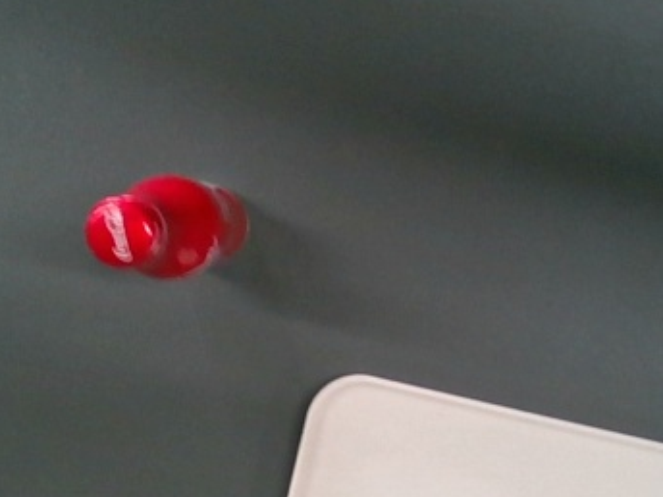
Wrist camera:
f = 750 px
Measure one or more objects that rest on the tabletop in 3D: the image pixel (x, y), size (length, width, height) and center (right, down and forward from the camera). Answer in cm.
1. red bottle: [164, 226], [5.0, 4.6, 17.5], [-7.5, -1.3, 39.6] cm

